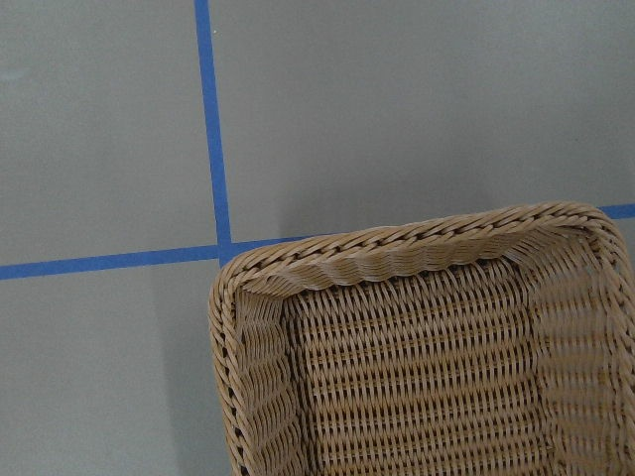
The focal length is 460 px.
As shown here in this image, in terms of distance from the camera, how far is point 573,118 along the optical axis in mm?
336

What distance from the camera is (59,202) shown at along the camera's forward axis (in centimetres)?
33.5

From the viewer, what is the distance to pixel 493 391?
1.043ft

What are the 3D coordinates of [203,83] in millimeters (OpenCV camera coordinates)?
(-83, -114, 337)

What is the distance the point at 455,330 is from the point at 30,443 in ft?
1.031

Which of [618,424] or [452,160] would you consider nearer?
[618,424]

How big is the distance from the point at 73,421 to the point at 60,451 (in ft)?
0.078

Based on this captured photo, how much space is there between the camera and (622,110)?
337 millimetres

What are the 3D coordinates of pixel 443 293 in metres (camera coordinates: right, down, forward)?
(0.087, 0.037, 0.319)

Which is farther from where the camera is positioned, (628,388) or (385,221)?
(385,221)

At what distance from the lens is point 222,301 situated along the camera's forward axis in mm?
267

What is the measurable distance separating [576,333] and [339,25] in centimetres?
26.6

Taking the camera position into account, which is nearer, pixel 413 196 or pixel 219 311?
pixel 219 311

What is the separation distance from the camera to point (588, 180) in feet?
1.101

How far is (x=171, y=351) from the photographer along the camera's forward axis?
0.331 m

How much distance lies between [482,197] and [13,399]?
14.55 inches

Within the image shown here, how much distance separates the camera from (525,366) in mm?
318

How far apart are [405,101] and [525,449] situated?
25.8 centimetres

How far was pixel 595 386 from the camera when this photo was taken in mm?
280

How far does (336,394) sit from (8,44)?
0.349 m

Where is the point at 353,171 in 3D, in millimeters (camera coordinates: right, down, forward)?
(26, -50, 336)
